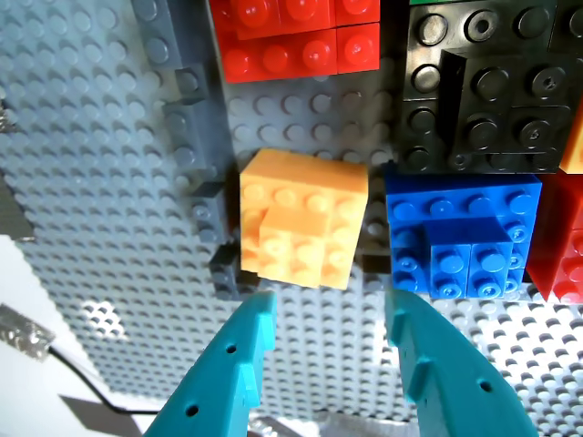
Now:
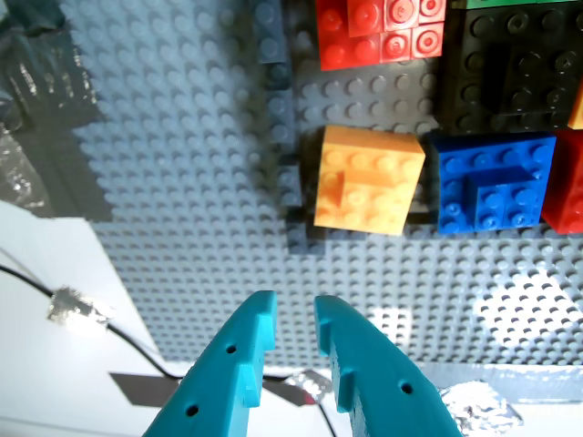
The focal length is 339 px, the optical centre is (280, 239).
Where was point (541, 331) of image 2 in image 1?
[531, 401]
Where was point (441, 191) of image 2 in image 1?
[391, 241]
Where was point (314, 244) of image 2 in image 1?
[245, 290]
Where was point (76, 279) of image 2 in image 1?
[12, 301]
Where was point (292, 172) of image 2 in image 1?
[209, 205]
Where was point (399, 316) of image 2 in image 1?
[364, 370]
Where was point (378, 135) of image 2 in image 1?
[320, 164]
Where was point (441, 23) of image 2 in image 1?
[374, 24]
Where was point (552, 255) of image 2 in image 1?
[544, 317]
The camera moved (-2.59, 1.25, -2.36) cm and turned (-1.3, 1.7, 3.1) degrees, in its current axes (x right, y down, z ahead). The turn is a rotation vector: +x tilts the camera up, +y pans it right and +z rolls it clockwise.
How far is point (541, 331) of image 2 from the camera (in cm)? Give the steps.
In image 1: (531, 401)
Lens distortion: small
Without the rotation = (531, 401) rotated by (1.3, -1.7, -3.1) degrees = (521, 375)
Parallax in y = 375 - 331 = 44 px
Pixels from centre = 375 - 239 = 136 px
Depth = (focal length × move down - pixels from centre × move ahead) / parallax = (339 × 1.25 - 136 × (-2.36)) / 44 = (423.75 - (-320.96)) / 44 = 744.71 / 44 = 16.9 cm
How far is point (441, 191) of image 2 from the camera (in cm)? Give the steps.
In image 1: (391, 241)
Lens distortion: small
Without the rotation = (391, 241) rotated by (1.3, -1.7, -3.1) degrees = (380, 228)
Parallax in x = 380 - 441 = -61 px
Pixels from centre = 380 - 280 = 100 px
Depth = (focal length × move right - pixels from centre × move ahead) / parallax = (339 × (-2.59) - 100 × (-2.36)) / (-61) = (-878.01 - (-236)) / (-61) = -642.01 / (-61) = 10.5 cm
